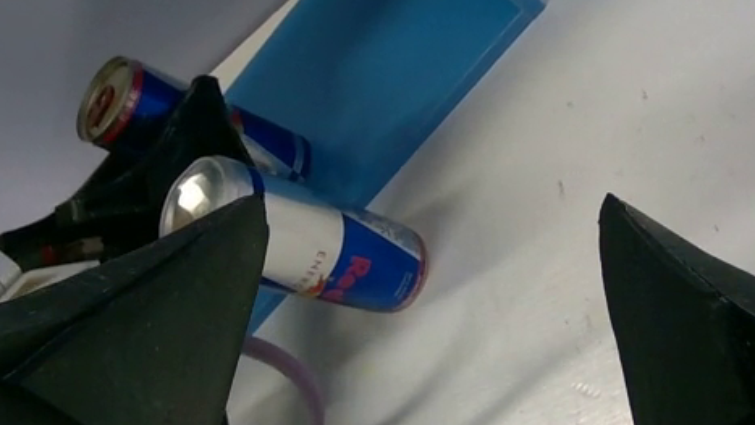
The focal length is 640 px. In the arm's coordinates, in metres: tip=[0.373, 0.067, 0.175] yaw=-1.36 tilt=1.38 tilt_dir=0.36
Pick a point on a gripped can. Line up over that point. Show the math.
Gripped can: pixel (348, 257)
Going straight down, the gripper lands at: (683, 320)
Error right in the picture ~ -0.136 m
Error up in the picture ~ 0.035 m
Picture right, in the arm's axes = (cos(yaw), sin(yaw)) = (cos(-1.36), sin(-1.36)) = (0.209, -0.978)
Picture up, in the arm's axes = (-sin(yaw), cos(yaw)) = (0.978, 0.209)
Move = error right * picture right + error up * picture up = -0.136 * (0.209, -0.978) + 0.035 * (0.978, 0.209) = (0.006, 0.140) m
Target = tip + move = (0.373, 0.067) + (0.006, 0.140) = (0.379, 0.207) m
Length of the move = sqrt(0.006**2 + 0.140**2) = 0.140 m
Lined up already (within 0.02 m)? 0.140 >= 0.02, so no
